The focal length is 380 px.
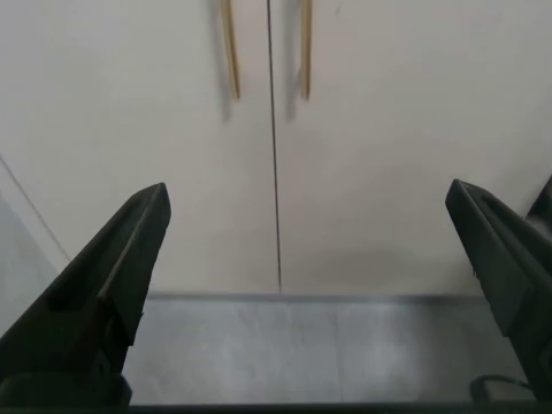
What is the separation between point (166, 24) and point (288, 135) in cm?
19.7

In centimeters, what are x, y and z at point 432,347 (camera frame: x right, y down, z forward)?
(35.0, 31.4, 83.0)

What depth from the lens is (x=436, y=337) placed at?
0.85 m

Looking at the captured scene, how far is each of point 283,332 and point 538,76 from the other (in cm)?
68.1

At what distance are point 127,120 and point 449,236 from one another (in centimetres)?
54.7

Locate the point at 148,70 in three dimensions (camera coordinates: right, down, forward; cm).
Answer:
(-15.1, -16.2, 45.4)

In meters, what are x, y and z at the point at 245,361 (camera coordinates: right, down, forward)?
(-0.066, 0.336, 0.818)

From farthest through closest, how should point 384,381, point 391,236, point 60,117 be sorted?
point 384,381 → point 391,236 → point 60,117

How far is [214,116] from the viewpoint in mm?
497

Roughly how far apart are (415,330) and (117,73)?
78.8cm

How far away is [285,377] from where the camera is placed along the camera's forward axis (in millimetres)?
795

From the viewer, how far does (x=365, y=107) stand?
1.592 feet

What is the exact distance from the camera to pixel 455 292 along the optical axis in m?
0.77

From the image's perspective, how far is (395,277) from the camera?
746mm

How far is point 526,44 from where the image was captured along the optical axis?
42.4 cm

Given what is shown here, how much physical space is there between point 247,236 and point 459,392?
0.55 metres

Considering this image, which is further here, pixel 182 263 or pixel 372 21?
pixel 182 263

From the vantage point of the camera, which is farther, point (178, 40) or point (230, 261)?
point (230, 261)

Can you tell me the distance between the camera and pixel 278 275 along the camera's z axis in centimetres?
74.7

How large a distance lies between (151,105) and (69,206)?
0.25 metres

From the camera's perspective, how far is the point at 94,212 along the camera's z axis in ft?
2.03

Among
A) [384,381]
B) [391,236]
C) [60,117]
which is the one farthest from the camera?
[384,381]

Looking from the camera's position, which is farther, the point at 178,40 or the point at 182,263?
the point at 182,263
